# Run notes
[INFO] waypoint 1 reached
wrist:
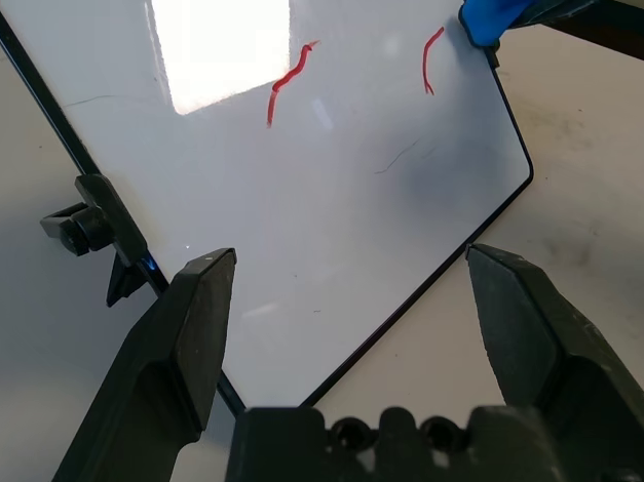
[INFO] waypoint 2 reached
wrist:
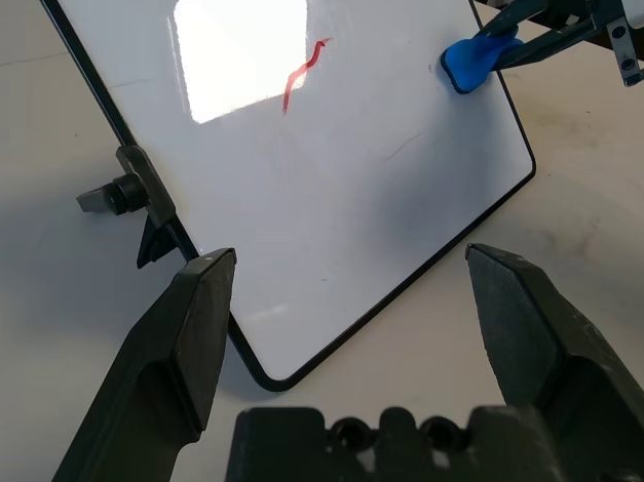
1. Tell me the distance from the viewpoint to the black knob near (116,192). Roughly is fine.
roughly 8 cm
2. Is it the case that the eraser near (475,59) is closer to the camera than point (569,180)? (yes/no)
yes
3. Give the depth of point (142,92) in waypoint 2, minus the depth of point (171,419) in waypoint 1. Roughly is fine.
2 cm
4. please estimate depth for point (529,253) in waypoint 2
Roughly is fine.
roughly 15 cm
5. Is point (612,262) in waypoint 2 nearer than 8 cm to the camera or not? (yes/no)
no
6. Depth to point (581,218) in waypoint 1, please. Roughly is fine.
roughly 16 cm
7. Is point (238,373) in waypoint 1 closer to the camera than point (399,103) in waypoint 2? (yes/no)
yes
